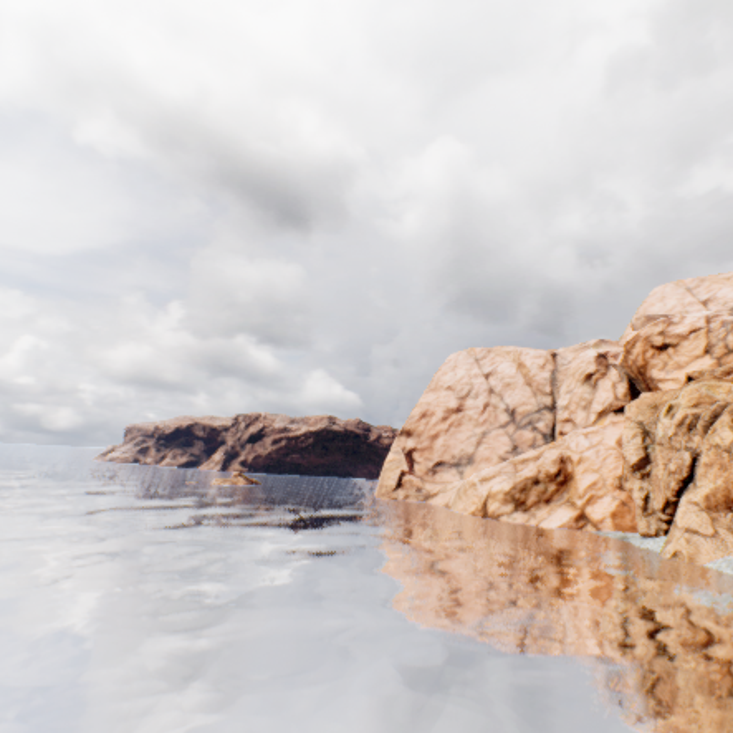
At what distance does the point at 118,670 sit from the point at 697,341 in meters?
66.7

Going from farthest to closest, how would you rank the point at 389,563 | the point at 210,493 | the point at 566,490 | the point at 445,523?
the point at 210,493 > the point at 566,490 > the point at 445,523 > the point at 389,563

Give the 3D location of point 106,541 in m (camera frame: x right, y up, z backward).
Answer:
(-17.07, -11.53, -37.77)

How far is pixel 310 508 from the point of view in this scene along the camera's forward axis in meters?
63.4

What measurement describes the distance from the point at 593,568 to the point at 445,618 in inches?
670

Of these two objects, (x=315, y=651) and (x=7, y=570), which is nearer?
(x=315, y=651)

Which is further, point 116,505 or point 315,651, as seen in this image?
point 116,505

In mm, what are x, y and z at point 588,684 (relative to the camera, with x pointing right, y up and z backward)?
(7050, -9943, -17008)

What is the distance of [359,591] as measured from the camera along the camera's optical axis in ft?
89.4

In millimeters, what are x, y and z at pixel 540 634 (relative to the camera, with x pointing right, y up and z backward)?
(7045, -10659, -21611)

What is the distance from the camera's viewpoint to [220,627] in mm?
21292

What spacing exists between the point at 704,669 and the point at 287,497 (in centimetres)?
6349

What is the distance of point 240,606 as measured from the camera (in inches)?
944

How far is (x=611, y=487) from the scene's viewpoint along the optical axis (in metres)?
57.2

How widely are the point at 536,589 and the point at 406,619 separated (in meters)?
9.70

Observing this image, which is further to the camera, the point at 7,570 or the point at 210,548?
the point at 210,548

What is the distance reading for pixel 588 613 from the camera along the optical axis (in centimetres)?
2474

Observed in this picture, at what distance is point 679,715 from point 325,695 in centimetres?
994

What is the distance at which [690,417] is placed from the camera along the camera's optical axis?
45782 mm

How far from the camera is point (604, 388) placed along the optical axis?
228 ft

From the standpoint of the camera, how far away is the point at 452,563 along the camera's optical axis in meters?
35.2

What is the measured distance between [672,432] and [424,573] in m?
28.5

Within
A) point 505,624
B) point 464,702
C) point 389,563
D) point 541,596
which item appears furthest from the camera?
point 389,563
